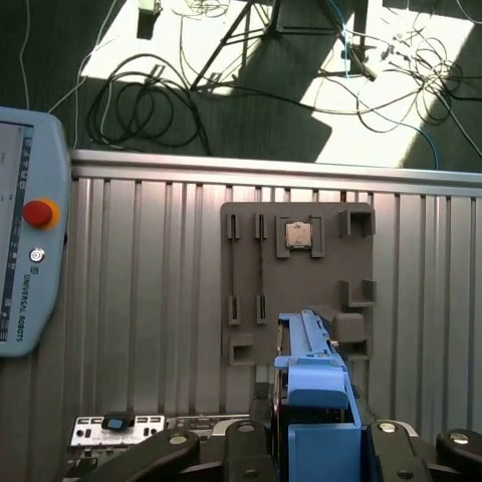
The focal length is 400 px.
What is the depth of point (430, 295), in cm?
57.6
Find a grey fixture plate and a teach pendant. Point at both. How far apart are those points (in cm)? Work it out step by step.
Grey fixture plate: at (297, 280), depth: about 54.1 cm
Teach pendant: at (5, 231), depth: about 47.2 cm
Offset across the image: about 35.9 cm
Depth offset = 54.1 - 47.2 = 6.9 cm
Distance = sqrt(offset across the image^2 + depth offset^2) = sqrt(35.9^2 + 6.9^2) = 36.6 cm
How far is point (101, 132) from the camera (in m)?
1.329
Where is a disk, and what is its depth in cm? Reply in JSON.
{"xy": [311, 378], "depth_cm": 11.8}
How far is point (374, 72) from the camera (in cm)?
146.1
